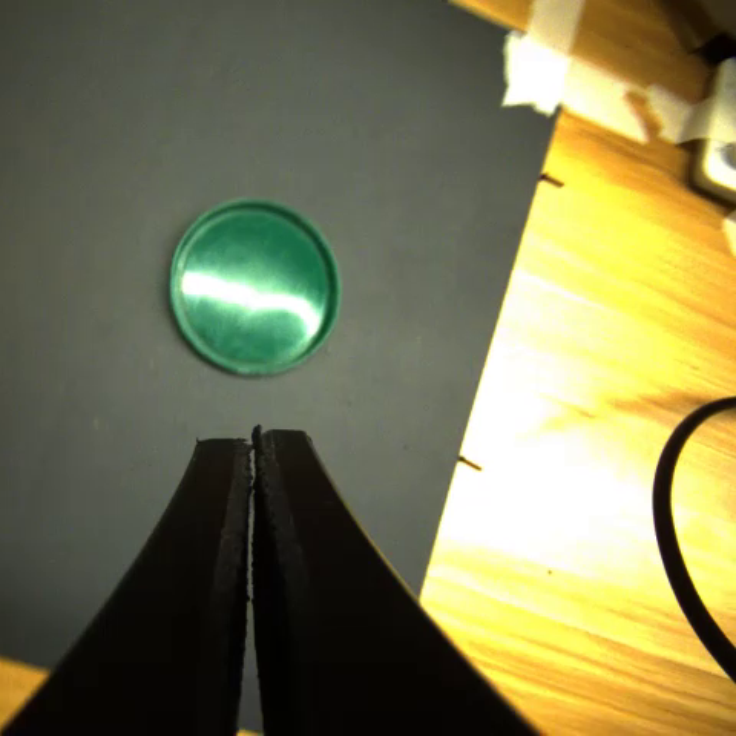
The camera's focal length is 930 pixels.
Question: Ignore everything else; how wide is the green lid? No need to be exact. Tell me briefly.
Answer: Something like 7 centimetres.

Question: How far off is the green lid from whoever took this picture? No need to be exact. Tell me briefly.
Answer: Depth: 39 centimetres.

